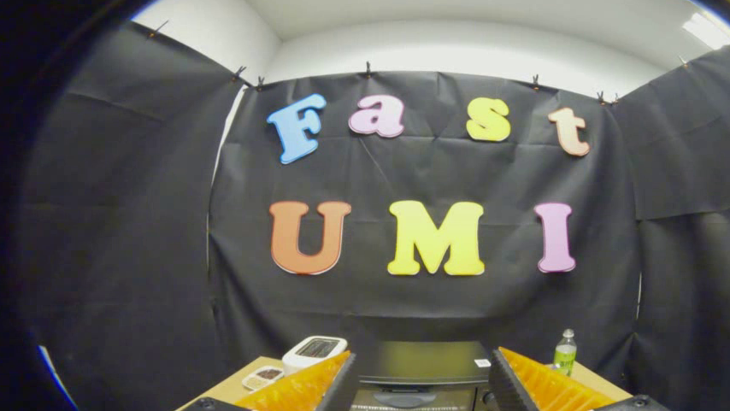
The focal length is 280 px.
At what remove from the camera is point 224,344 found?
0.81 meters

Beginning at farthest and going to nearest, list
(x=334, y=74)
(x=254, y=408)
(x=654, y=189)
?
1. (x=334, y=74)
2. (x=654, y=189)
3. (x=254, y=408)

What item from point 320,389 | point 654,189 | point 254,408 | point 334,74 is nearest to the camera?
point 254,408

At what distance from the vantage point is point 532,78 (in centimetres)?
103.1

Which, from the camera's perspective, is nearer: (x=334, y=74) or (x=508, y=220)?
(x=508, y=220)

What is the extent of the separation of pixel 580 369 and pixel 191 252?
1.36 m

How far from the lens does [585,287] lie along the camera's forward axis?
27.78 inches

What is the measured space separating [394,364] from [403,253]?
19.12 inches

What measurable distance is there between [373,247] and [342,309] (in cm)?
25.7

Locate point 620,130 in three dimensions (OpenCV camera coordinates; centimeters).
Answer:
(113.8, -49.6, 82.9)

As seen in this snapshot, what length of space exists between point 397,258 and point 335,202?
0.31 meters

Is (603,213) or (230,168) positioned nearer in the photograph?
(603,213)

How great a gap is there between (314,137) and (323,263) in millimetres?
569

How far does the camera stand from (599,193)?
2.582 ft

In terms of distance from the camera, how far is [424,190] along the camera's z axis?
3.070ft

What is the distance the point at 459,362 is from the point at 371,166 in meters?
0.78

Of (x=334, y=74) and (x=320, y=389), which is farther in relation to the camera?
(x=334, y=74)

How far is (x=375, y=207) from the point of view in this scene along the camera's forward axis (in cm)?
94.1

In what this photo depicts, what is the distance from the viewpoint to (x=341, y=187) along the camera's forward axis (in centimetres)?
98.1

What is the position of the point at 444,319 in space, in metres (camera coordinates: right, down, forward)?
(0.243, 0.410, 0.772)

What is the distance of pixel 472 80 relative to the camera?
1.07 m

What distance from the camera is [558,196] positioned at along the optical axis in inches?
32.69

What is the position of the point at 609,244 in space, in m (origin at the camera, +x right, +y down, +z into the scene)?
(0.906, 0.131, 0.719)
